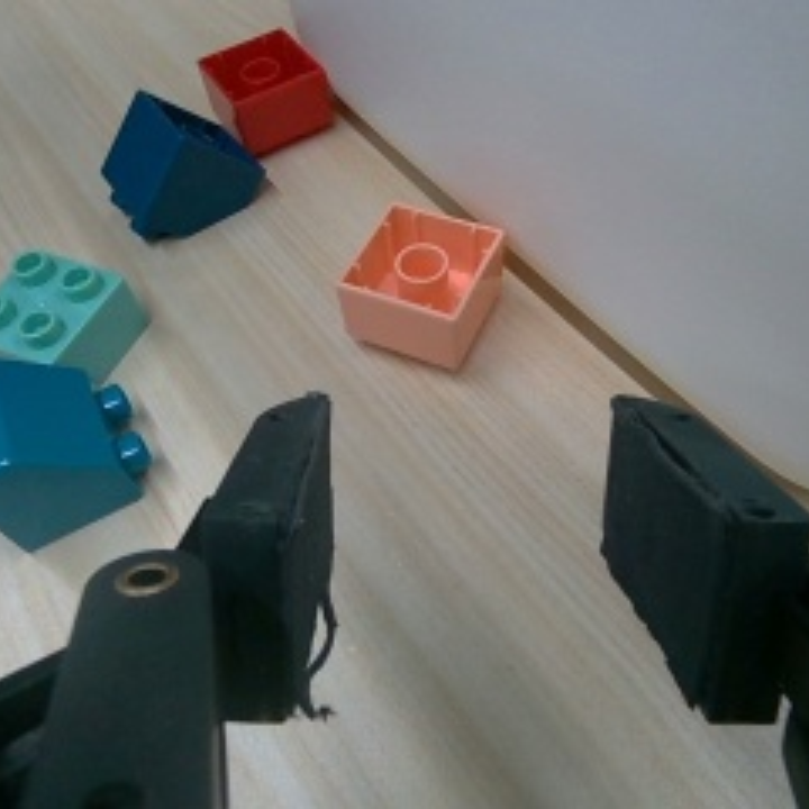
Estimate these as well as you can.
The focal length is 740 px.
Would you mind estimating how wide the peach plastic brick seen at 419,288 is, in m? 0.035 metres
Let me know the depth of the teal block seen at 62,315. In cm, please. The teal block seen at 62,315 sits about 18.4 centimetres away.
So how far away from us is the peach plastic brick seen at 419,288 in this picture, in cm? I'd estimate 17.6 centimetres.
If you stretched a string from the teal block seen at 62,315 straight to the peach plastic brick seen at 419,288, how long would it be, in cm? roughly 9.0 centimetres
